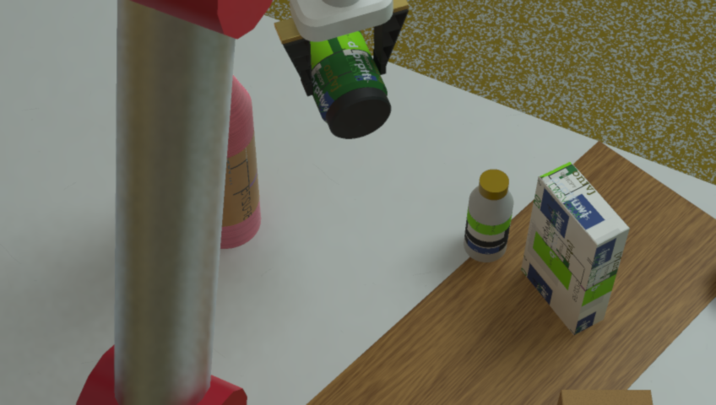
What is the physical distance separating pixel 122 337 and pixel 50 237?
418 millimetres

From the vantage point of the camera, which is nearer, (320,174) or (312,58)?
(312,58)

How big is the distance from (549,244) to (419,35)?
64.52 inches

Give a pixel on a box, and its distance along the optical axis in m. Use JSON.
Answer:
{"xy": [573, 247], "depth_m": 1.300}

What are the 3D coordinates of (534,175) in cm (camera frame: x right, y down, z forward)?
(19.5, -3.0, 151.0)

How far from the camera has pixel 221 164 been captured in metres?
0.971

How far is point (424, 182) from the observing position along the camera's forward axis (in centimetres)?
150.2

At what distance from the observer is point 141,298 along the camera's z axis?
3.353 feet

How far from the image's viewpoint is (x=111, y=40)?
162.8 centimetres

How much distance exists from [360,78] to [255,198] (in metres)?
0.220

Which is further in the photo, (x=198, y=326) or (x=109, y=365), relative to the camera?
(x=109, y=365)

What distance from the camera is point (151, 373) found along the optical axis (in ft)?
3.512

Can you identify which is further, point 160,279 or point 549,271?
point 549,271

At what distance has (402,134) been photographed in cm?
154.3

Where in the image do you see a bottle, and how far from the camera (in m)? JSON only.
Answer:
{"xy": [489, 217], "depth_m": 1.374}

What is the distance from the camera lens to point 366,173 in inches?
59.40

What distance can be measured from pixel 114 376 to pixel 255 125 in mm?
494

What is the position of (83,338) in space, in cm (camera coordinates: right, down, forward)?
(-27.8, 13.8, 137.6)

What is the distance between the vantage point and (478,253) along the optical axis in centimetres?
142.7
